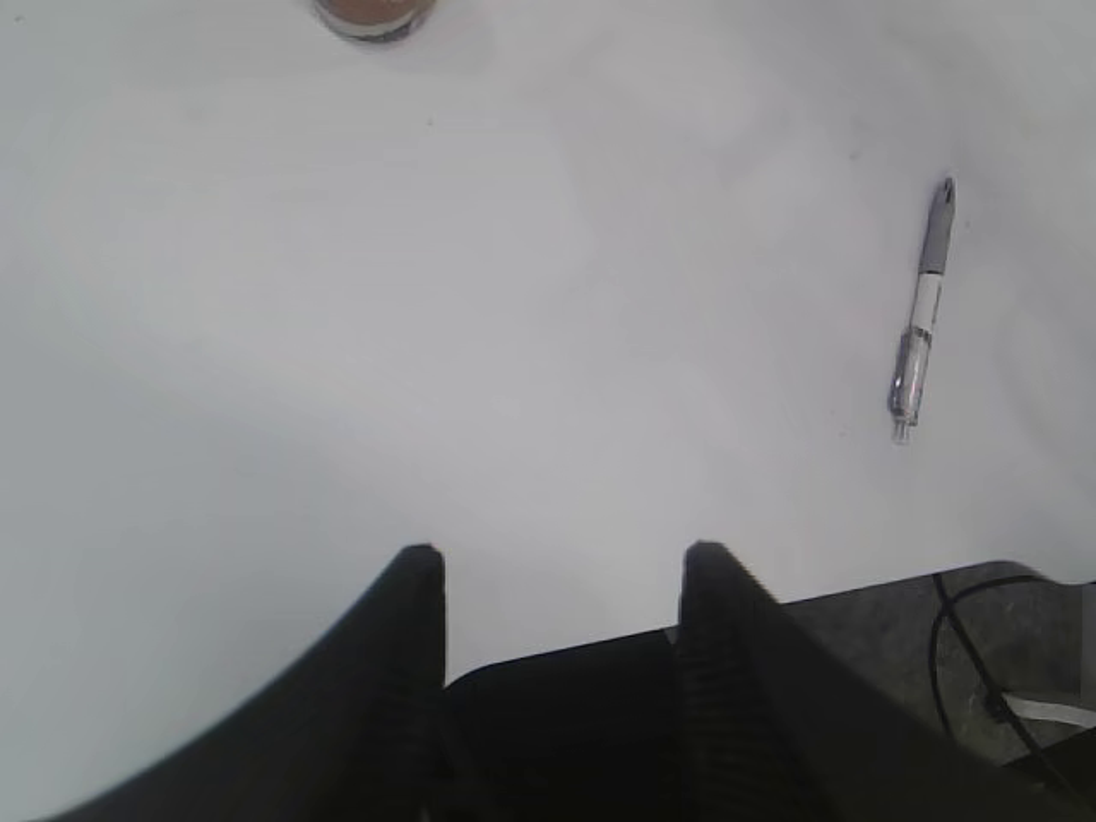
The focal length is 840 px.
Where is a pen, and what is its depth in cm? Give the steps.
Location: (908, 386)
Edges: (897, 442), (947, 178)
Apparent size = sqrt((947 - 897)^2 + (442 - 178)^2) = 269 px
True size ≈ 14.9 cm
Distance from the camera = focal length * true size / apparent size = 840 * 14.9 / 269 = 46.5 cm
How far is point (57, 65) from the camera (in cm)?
34.7
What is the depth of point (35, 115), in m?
0.344
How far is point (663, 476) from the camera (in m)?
0.425
